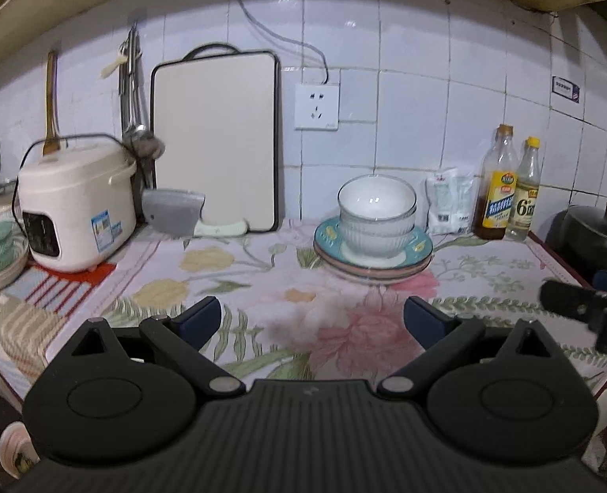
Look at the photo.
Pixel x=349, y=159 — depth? 58.3 centimeters
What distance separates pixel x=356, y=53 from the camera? 47.5 centimeters
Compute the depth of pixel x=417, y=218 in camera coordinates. 63.2 centimeters
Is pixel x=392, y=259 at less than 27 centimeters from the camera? No
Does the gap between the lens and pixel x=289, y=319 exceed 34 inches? No
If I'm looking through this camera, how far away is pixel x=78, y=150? 43.7 centimeters
